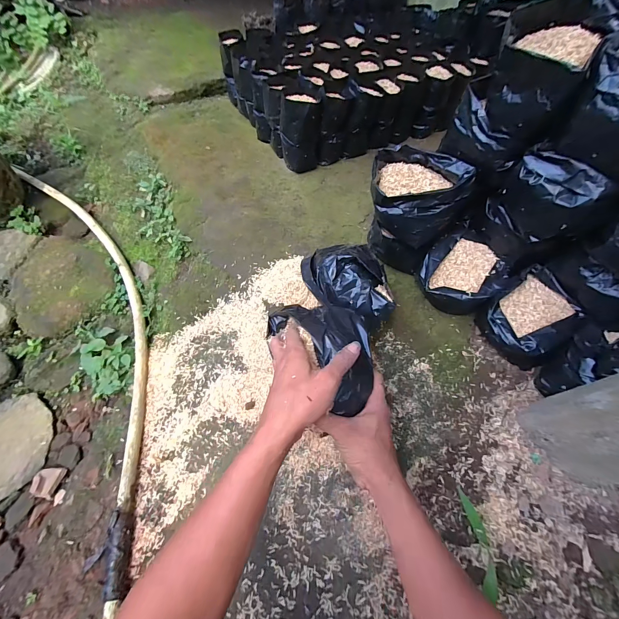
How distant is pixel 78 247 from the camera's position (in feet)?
2.380

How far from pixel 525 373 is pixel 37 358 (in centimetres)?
91.9

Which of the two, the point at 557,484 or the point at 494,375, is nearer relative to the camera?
the point at 557,484

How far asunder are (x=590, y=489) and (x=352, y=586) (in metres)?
0.357

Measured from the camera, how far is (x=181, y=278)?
674 mm

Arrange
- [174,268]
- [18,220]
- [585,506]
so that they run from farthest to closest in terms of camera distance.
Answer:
[18,220]
[174,268]
[585,506]

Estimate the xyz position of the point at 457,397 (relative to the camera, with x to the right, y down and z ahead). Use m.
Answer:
(0.247, 0.147, 0.503)

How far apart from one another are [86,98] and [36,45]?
17.46 inches

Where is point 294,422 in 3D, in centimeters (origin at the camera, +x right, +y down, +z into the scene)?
(-1.5, 11.3, 30.1)

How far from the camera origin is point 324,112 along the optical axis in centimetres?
71.5

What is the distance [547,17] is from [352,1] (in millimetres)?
865

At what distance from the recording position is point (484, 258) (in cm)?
55.0

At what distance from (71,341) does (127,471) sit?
308mm

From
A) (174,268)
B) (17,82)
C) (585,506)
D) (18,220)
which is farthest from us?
(17,82)

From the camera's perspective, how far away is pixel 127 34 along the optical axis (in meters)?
1.158

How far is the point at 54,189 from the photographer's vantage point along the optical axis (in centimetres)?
79.7

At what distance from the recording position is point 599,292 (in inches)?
17.87

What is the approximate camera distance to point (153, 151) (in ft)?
2.725

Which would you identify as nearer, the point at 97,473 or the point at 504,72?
the point at 504,72

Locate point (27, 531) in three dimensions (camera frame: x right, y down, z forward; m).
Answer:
(-0.441, 0.348, 0.471)

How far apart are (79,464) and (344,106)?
928 mm

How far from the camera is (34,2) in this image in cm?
105.4

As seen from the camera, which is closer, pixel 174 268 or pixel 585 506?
pixel 585 506
